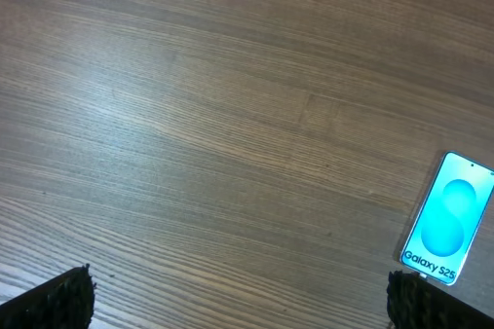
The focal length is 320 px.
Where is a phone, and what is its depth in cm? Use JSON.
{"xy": [448, 218], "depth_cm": 37.1}
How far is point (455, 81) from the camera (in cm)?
38.6
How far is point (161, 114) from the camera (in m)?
0.37
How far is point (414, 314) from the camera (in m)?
0.09
